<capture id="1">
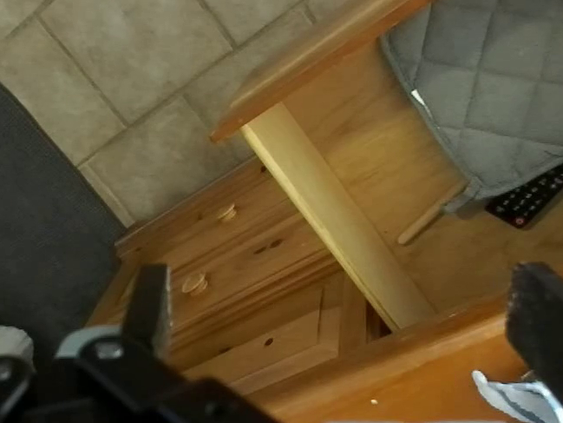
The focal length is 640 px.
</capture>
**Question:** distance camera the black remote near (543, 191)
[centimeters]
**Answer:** ~68.1 centimeters

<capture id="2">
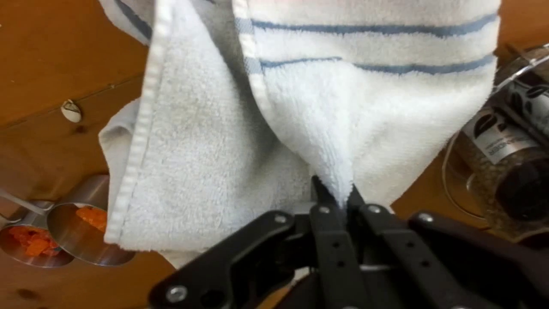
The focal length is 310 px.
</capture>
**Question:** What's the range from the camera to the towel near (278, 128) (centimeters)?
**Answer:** ~15.1 centimeters

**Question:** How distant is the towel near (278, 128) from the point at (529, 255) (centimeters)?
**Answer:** ~10.4 centimeters

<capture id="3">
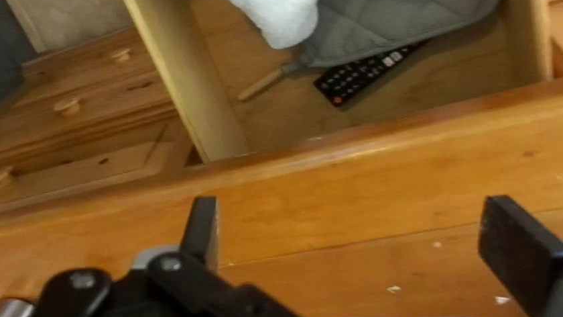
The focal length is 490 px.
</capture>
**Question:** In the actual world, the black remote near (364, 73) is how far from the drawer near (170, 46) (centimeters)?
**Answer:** ~22.7 centimeters

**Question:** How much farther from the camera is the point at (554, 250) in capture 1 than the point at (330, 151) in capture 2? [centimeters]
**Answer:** 57.8 centimeters

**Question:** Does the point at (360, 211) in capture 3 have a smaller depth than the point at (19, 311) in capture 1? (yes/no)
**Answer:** Yes

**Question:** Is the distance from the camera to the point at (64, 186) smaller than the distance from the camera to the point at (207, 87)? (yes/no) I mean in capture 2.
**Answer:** No

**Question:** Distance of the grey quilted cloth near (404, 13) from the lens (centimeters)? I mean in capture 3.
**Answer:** ~52.2 centimeters

